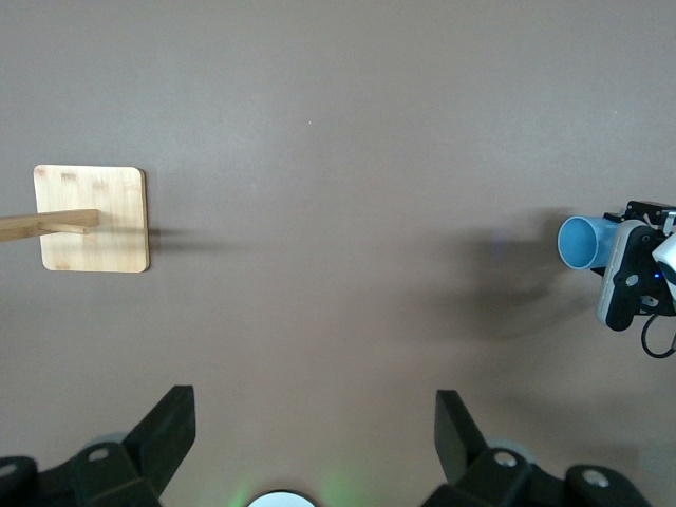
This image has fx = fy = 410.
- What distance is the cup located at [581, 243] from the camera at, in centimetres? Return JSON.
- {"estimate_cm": 53.2}
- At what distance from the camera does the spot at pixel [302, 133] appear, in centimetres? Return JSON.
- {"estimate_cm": 60.8}
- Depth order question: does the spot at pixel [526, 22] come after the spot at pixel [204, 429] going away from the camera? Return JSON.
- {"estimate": false}
